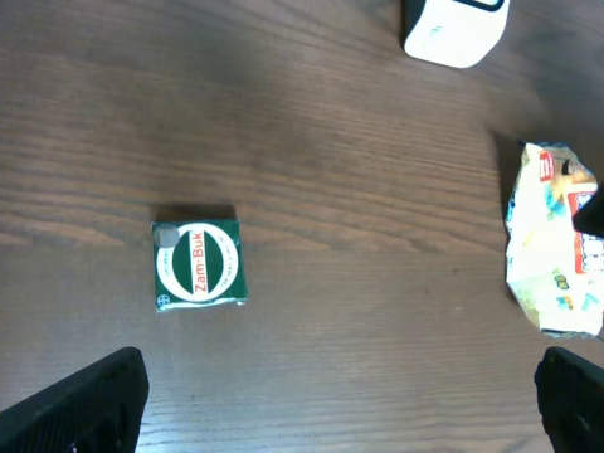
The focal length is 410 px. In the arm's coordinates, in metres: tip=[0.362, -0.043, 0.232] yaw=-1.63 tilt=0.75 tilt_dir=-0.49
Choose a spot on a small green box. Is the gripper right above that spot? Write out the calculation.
Small green box: pixel (199, 266)
Going straight down, the gripper lands at: (223, 330)
Gap right in the image ≈ -0.022 m
Gap up in the image ≈ 0.046 m
Image right, in the arm's axes = (cos(yaw), sin(yaw)) = (cos(-1.63), sin(-1.63)) = (-0.059, -0.998)
Image up, in the arm's axes = (-sin(yaw), cos(yaw)) = (0.998, -0.059)
Move = gap right × image right + gap up × image up = -0.022 × (-0.059, -0.998) + 0.046 × (0.998, -0.059) = (0.047, 0.019) m
New position = tip + move = (0.362, -0.043) + (0.047, 0.019) = (0.409, -0.024) m
Distance to move = √(0.047² + 0.019²) = 0.051 m
Lined up (within 0.02 m)? 0.051 ≥ 0.02, so no
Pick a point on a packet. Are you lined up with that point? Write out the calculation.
Packet: pixel (559, 258)
Going straight down, the gripper lands at: (223, 330)
Gap right in the image ≈ 0.300 m
Gap up in the image ≈ 0.066 m
Image right, in the arm's axes = (cos(yaw), sin(yaw)) = (cos(-1.63), sin(-1.63)) = (-0.059, -0.998)
Image up, in the arm's axes = (-sin(yaw), cos(yaw)) = (0.998, -0.059)
Move = gap right × image right + gap up × image up = 0.300 × (-0.059, -0.998) + 0.066 × (0.998, -0.059) = (0.048, -0.303) m
New position = tip + move = (0.362, -0.043) + (0.048, -0.303) = (0.410, -0.346) m
Distance to move = √(0.048² + (-0.303)²) = 0.307 m
Lined up (within 0.02 m)? 0.307 ≥ 0.02, so no
